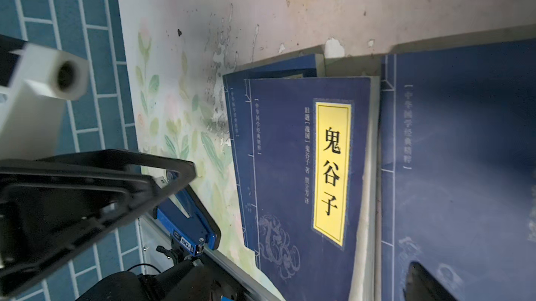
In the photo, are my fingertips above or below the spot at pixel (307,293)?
above
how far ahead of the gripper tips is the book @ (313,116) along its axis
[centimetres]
11.0
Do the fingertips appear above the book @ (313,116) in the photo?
no
